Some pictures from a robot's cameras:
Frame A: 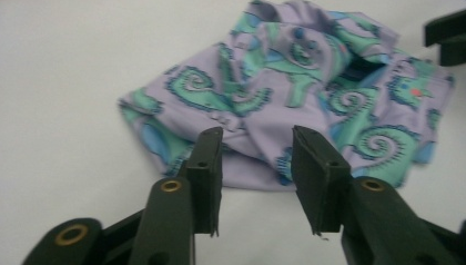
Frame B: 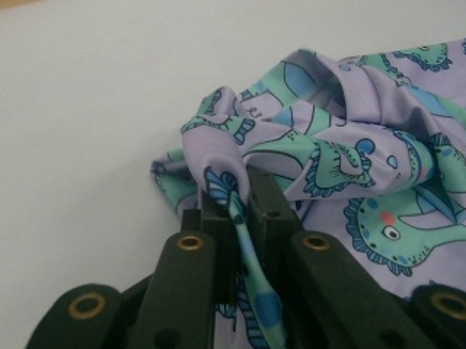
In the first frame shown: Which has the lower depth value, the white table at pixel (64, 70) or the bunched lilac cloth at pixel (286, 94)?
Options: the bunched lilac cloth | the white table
the bunched lilac cloth
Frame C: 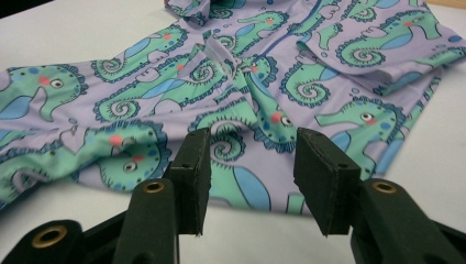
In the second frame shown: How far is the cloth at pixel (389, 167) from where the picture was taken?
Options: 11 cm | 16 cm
16 cm
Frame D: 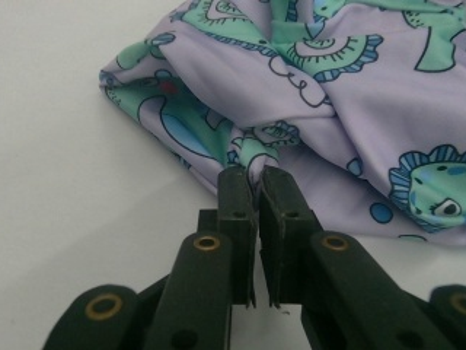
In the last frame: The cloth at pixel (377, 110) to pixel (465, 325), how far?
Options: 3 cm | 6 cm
6 cm
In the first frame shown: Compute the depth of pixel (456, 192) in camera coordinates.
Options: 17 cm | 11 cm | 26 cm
17 cm
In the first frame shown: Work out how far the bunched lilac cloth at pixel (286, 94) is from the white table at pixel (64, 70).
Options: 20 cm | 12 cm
20 cm
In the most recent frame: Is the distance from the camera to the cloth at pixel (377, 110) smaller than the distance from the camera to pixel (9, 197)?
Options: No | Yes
Yes
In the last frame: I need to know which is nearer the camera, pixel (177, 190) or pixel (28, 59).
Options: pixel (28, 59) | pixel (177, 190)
pixel (177, 190)
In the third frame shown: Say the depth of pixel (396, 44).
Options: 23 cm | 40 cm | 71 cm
23 cm
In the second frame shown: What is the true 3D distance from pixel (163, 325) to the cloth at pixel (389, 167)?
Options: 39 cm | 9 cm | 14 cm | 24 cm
14 cm
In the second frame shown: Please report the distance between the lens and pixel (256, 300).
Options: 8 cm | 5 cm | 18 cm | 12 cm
8 cm
